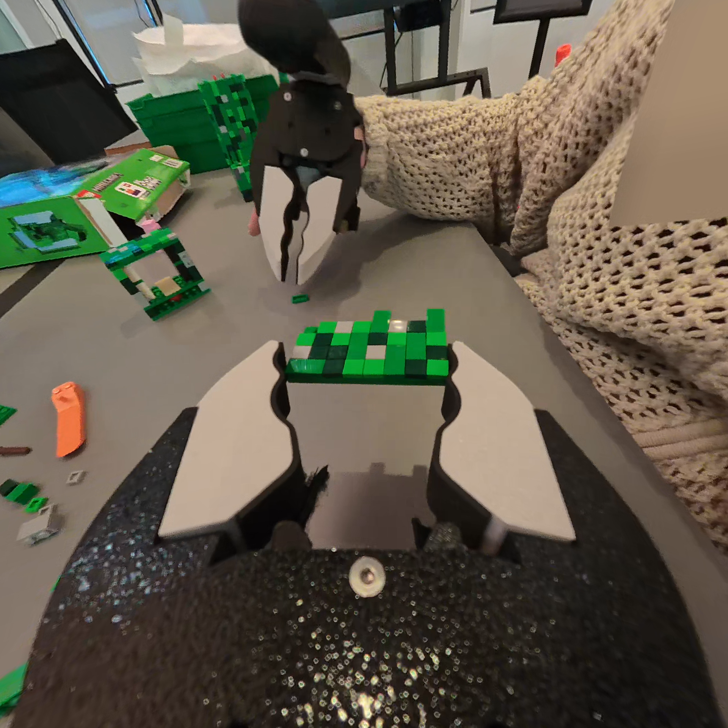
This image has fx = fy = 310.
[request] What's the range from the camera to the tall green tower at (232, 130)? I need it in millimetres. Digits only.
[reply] 461
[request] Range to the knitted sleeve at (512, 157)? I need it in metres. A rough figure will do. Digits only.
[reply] 0.31
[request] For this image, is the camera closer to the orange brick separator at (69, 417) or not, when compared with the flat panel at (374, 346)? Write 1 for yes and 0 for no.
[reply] 0
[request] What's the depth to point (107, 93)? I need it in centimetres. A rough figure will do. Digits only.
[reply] 136
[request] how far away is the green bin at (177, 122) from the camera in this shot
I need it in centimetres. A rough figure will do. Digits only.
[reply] 58
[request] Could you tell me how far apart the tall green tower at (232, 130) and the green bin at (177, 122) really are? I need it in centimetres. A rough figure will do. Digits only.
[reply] 23
